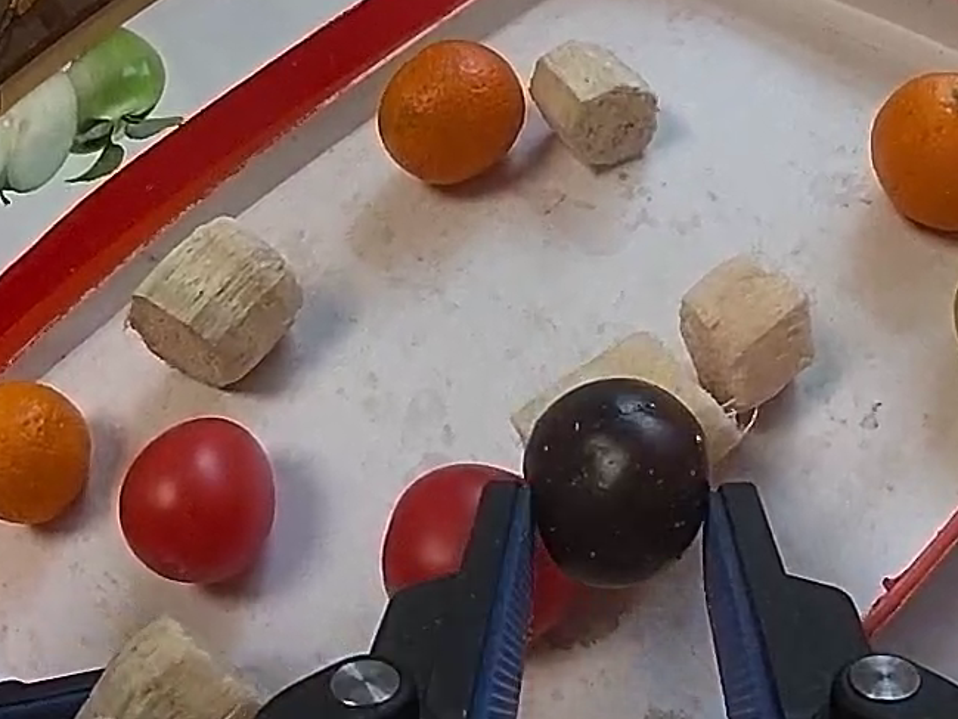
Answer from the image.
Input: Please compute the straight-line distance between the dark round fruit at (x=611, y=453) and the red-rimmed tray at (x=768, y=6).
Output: Roughly 17.6 centimetres
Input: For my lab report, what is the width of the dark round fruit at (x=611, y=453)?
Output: Roughly 2.3 centimetres
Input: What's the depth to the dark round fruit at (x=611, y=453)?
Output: Roughly 11.3 centimetres
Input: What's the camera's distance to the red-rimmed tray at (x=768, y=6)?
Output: Roughly 25.1 centimetres
